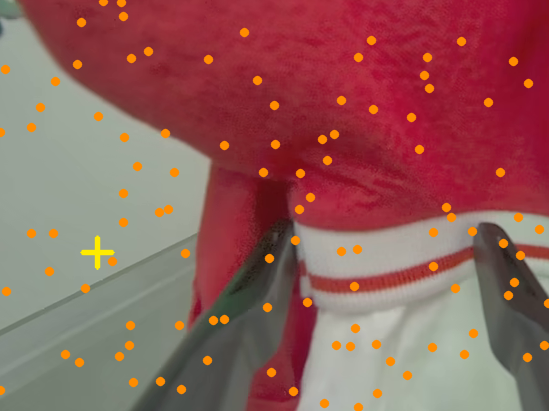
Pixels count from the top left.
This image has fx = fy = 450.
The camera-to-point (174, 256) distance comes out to 77.4 centimeters.
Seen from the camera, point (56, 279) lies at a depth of 61.0 centimeters.
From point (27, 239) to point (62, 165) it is 9.2 centimeters.
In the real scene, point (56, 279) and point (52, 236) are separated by 6.0 centimeters, point to point.
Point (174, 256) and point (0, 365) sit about 26.0 centimeters from each other.
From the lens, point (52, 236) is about 58.5 centimeters away.
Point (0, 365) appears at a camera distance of 59.0 centimeters.
